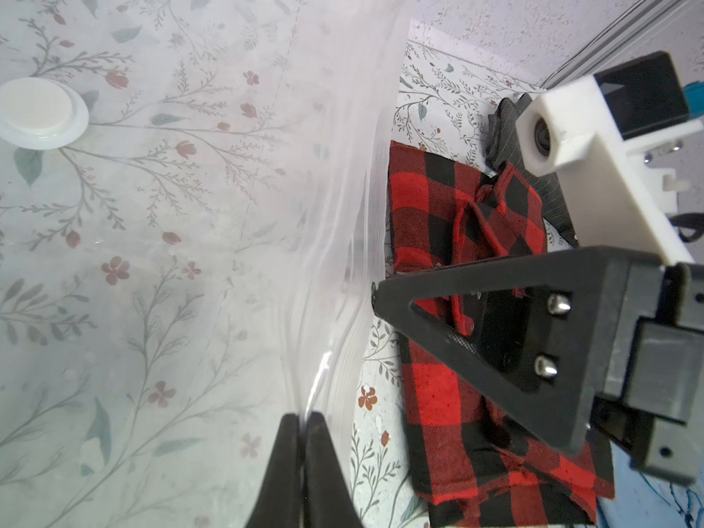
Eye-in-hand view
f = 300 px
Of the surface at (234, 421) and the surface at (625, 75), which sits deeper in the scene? surface at (234, 421)
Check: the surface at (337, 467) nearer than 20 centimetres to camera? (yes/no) yes
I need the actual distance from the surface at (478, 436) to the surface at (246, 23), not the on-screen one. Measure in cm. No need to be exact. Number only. 41
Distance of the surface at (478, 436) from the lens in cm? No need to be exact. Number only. 25
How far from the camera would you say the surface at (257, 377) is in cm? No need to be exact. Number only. 19
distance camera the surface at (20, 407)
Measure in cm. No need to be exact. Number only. 13
